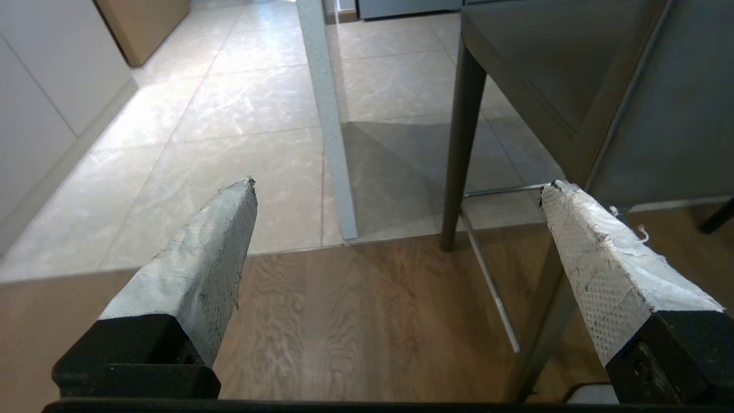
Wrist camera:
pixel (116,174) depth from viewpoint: 49 inches
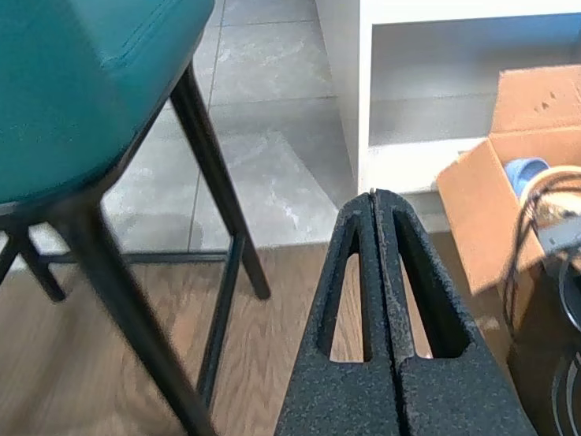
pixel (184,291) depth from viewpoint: 38 inches
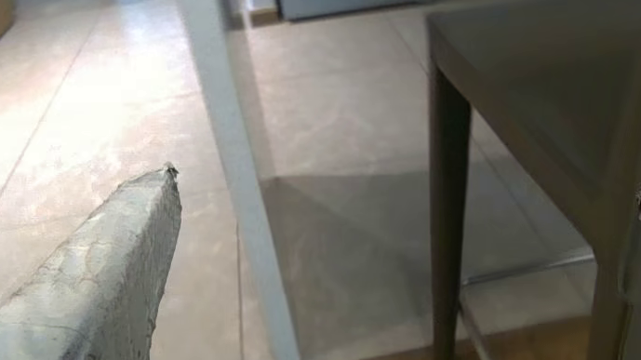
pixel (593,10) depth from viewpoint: 23 inches
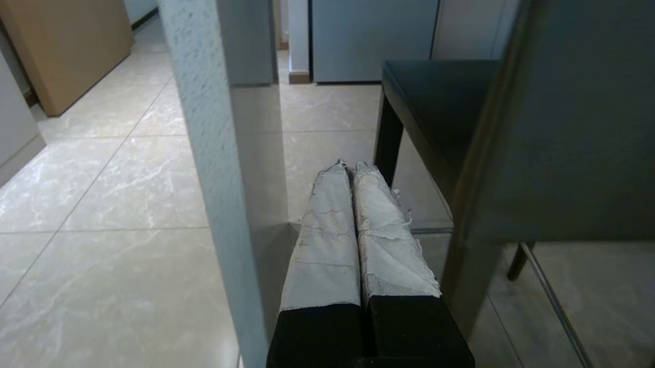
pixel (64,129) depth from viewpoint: 62 inches
